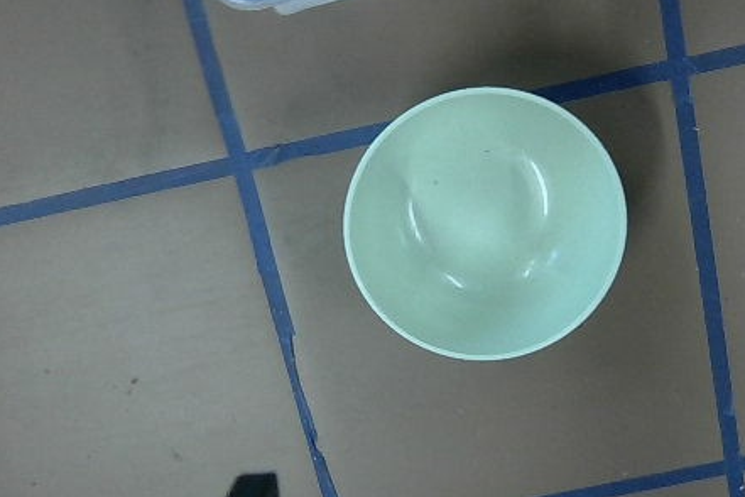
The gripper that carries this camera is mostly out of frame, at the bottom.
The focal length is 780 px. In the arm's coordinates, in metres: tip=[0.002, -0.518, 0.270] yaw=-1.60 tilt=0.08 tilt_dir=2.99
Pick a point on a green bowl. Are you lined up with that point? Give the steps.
Green bowl: pixel (483, 210)
Going straight down, the gripper lands at: (484, 221)
Error right in the picture ~ 0.000 m
Error up in the picture ~ 0.007 m
Picture right, in the arm's axes = (cos(yaw), sin(yaw)) = (cos(-1.60), sin(-1.60)) = (-0.029, -1.000)
Picture up, in the arm's axes = (-sin(yaw), cos(yaw)) = (1.000, -0.029)
Move = error right * picture right + error up * picture up = 0.000 * (-0.029, -1.000) + 0.007 * (1.000, -0.029) = (0.007, 0.000) m
Target = tip + move = (0.002, -0.518) + (0.007, 0.000) = (0.009, -0.518) m
Distance to move = sqrt(0.007**2 + 0.000**2) = 0.007 m
Lined up (within 0.02 m)? 0.007 < 0.02, so yes
